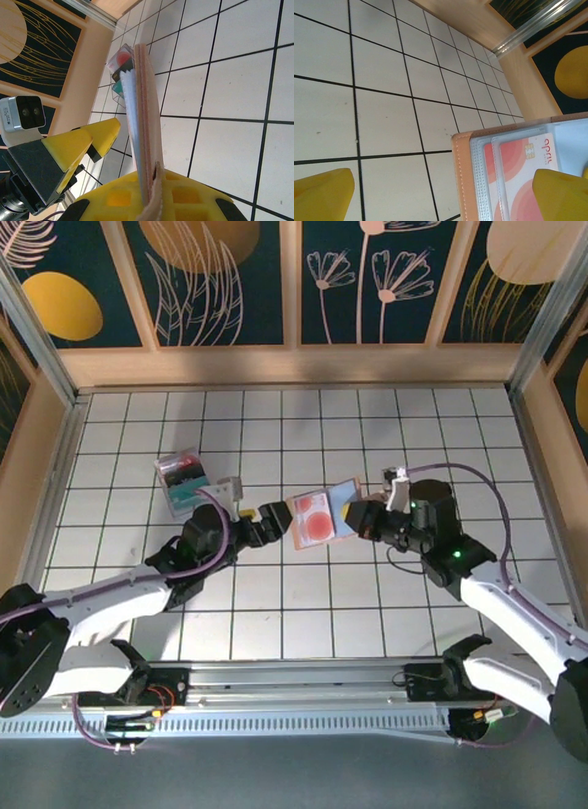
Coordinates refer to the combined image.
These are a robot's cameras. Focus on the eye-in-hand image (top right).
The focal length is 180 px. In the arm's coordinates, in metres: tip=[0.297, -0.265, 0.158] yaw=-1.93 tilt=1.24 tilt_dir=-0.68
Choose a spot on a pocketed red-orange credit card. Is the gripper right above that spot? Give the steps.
Pocketed red-orange credit card: pixel (518, 170)
Where the gripper would land: (342, 212)
Offset right in the image ≈ 0.069 m
Offset up in the image ≈ 0.017 m
Image right, in the arm's axes = (cos(yaw), sin(yaw)) = (cos(-1.93), sin(-1.93)) = (-0.352, -0.936)
Image up, in the arm's axes = (-sin(yaw), cos(yaw)) = (0.936, -0.352)
Move = offset right × image right + offset up × image up = 0.069 × (-0.352, -0.936) + 0.017 × (0.936, -0.352) = (-0.008, -0.071) m
Goal = tip + move = (0.297, -0.265) + (-0.008, -0.071) = (0.289, -0.336) m
Length of the move = √((-0.008)² + (-0.071)²) = 0.071 m
Lined up (within 0.02 m)? 0.071 ≥ 0.02, so no
